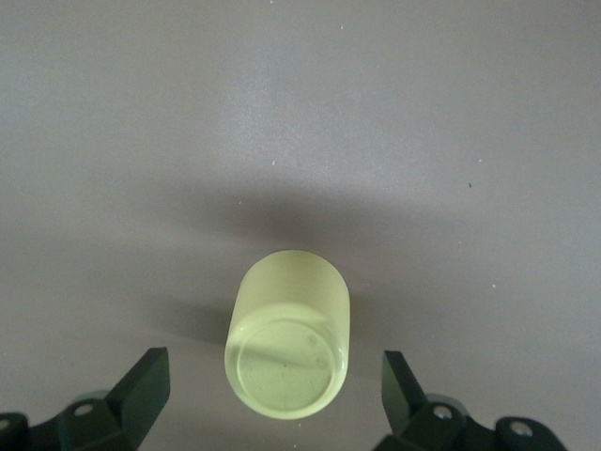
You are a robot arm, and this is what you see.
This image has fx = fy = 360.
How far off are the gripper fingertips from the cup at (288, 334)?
Something like 1.4 centimeters.
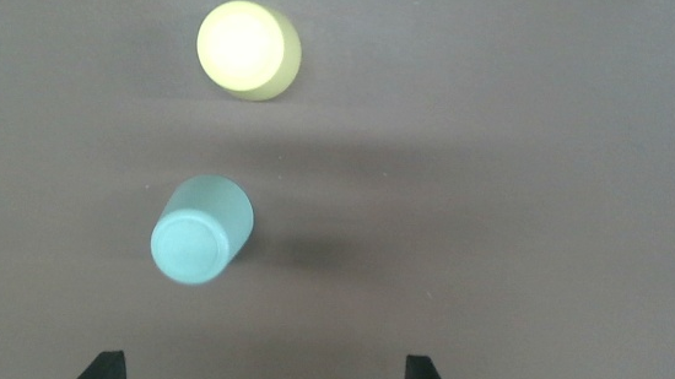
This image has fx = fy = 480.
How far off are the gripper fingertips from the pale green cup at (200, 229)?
Something like 18.2 centimeters.
